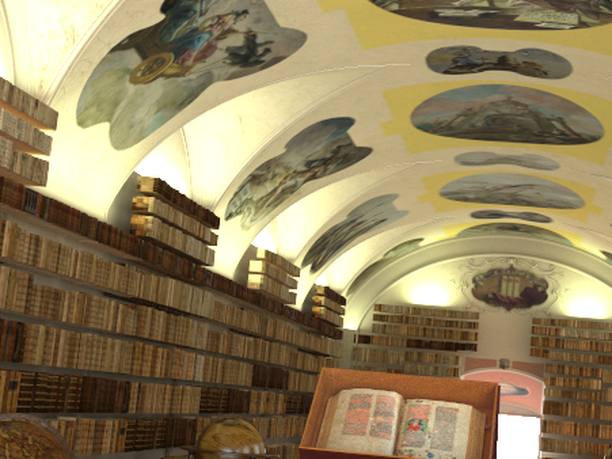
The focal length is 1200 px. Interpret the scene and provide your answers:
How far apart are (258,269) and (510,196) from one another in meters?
9.06

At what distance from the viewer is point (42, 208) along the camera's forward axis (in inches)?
565

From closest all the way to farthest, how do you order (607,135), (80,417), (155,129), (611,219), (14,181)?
(14,181), (80,417), (155,129), (607,135), (611,219)

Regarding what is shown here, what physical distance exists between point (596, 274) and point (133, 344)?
23.5 meters

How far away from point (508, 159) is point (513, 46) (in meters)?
8.75

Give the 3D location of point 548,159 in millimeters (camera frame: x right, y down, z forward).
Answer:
(5450, -1567, 26733)

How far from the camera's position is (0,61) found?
1443 centimetres

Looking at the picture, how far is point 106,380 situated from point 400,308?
2231 centimetres

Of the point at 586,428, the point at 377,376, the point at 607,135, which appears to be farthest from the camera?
the point at 586,428

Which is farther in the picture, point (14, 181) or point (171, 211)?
point (171, 211)

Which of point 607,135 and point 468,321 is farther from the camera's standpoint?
point 468,321

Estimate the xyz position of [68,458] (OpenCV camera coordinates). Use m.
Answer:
(-1.75, 1.69, 9.04)

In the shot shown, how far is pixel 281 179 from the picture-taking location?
24.3 m

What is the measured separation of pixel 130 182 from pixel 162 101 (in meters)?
2.30

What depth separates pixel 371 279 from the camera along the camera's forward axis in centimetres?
3947

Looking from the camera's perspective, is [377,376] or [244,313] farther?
[244,313]

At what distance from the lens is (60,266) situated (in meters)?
15.0

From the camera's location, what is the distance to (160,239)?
18.8m

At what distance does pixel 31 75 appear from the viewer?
48.5ft

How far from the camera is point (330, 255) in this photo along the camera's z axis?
33.0 metres

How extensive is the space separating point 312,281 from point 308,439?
2534 centimetres

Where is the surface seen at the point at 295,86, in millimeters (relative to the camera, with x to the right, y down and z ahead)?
(-181, -2451, 20573)

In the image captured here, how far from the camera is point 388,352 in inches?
1507
